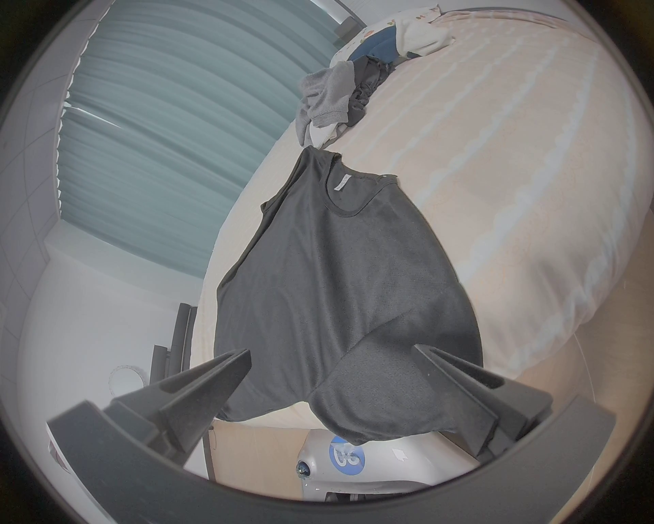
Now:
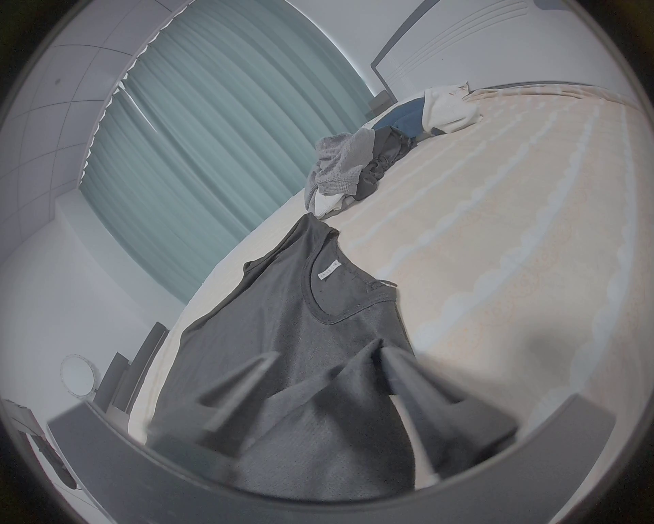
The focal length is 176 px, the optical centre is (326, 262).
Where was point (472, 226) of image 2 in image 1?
[445, 129]
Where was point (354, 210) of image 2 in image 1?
[349, 135]
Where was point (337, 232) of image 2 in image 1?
[340, 155]
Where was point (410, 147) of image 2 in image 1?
[388, 72]
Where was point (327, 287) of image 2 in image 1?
[344, 194]
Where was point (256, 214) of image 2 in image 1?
[245, 170]
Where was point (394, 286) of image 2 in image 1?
[395, 176]
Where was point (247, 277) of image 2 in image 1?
[266, 216]
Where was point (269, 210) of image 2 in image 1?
[256, 162]
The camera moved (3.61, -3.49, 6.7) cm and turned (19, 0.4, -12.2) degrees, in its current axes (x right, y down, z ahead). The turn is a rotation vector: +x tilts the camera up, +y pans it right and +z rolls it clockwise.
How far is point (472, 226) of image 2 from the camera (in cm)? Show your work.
Same point in image 1: (445, 129)
Lens distortion: too large to triangulate
Depth ≈ 12.7 cm
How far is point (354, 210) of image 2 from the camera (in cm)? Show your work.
Same point in image 1: (349, 135)
Lens distortion: too large to triangulate
Depth ≈ 31.6 cm
